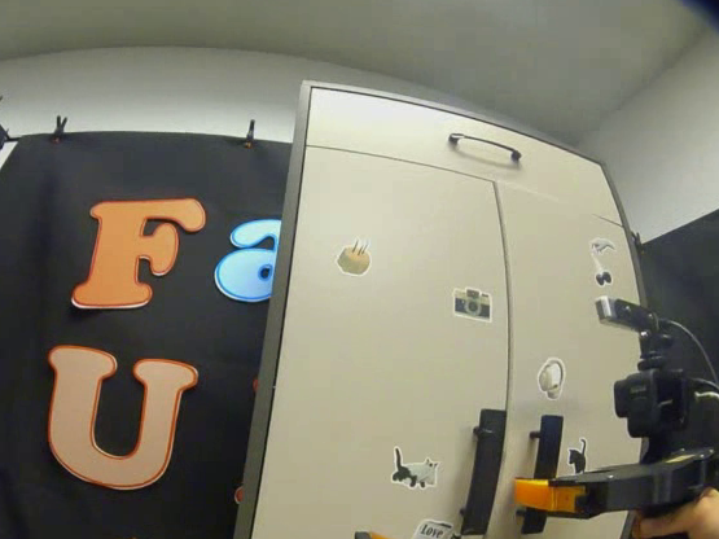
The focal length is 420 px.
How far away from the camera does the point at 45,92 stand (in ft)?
5.562

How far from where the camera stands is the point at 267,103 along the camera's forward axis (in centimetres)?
198.3

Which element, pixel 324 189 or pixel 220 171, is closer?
pixel 324 189

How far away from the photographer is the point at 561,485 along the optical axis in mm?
309

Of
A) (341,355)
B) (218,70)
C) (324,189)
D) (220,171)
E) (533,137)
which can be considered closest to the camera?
(341,355)

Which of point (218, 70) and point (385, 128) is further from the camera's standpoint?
point (218, 70)

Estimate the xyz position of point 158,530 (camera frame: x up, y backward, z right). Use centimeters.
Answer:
(-57.4, -58.3, -36.9)

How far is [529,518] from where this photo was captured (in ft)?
1.130

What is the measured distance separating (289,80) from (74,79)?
1.232m

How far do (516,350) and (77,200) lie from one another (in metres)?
0.969

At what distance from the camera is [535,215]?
567 mm

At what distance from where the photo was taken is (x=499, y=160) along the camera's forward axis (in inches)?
23.87

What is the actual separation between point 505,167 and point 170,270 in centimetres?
67.9

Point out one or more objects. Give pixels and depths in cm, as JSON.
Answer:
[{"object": "top handle", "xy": [485, 141], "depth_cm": 60.7}]

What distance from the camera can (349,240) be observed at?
46.7 cm

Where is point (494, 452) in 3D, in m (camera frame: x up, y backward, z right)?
(-0.197, -0.370, 0.148)

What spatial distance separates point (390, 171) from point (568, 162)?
373 millimetres

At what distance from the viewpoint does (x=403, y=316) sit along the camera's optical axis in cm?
44.1
